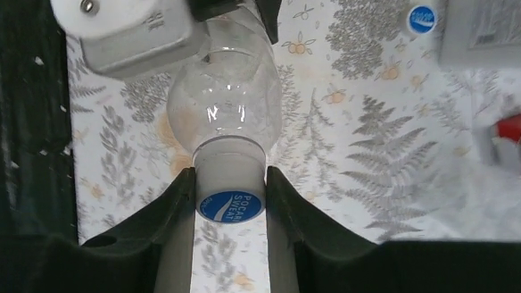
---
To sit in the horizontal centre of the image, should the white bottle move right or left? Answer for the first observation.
Left
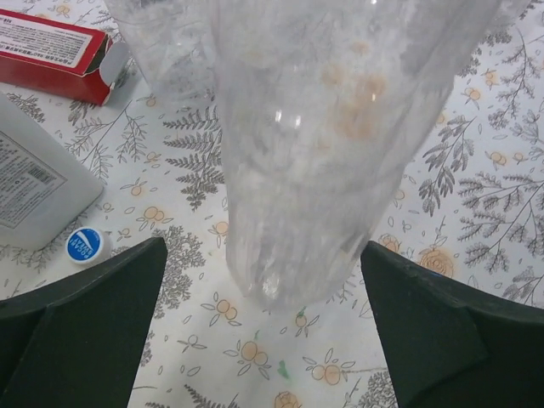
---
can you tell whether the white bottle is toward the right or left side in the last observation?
Left
